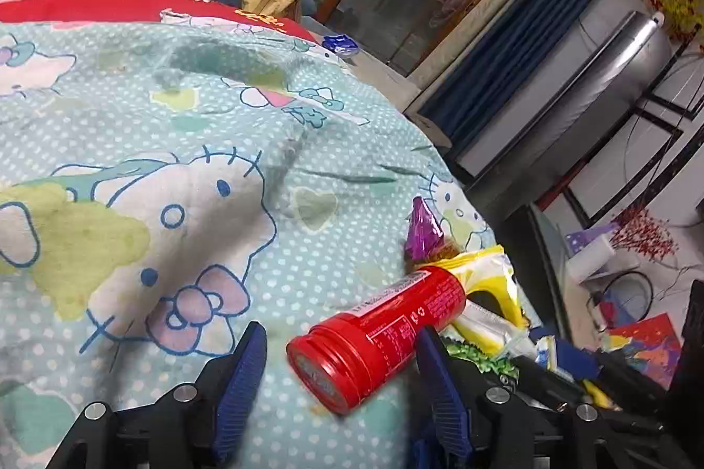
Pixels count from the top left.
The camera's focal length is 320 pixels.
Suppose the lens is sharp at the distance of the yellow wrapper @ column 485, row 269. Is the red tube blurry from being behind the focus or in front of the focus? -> in front of the focus
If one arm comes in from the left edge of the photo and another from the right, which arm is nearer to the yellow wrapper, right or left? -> right
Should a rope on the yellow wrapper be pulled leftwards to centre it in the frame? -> yes
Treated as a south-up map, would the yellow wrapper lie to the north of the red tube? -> no
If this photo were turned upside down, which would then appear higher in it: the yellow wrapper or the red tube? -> the red tube
